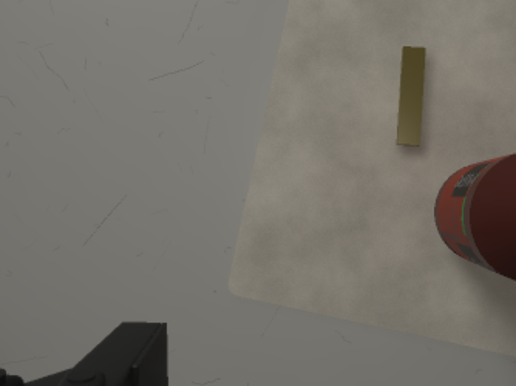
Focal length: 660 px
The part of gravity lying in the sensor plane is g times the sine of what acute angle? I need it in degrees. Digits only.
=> 6
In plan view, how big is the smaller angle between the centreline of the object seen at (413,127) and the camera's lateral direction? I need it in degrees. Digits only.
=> 86
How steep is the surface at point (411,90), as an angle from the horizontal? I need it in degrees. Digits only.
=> 0
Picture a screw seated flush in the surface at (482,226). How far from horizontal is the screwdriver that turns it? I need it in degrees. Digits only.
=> 33
